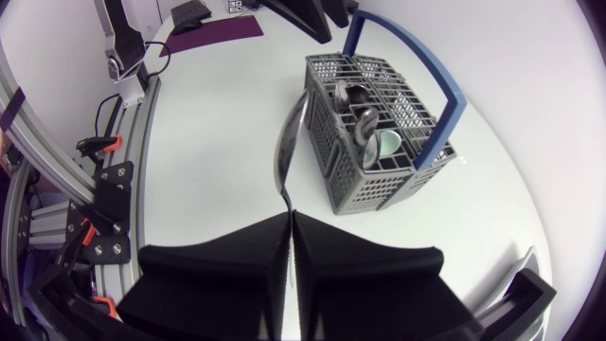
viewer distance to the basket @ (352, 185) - 22.0 centimetres
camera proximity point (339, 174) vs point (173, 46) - point (339, 174)
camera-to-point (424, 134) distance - 24.0 centimetres
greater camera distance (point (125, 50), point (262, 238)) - point (125, 50)
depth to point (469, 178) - 34.1 centimetres
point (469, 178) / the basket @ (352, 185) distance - 32.9 centimetres
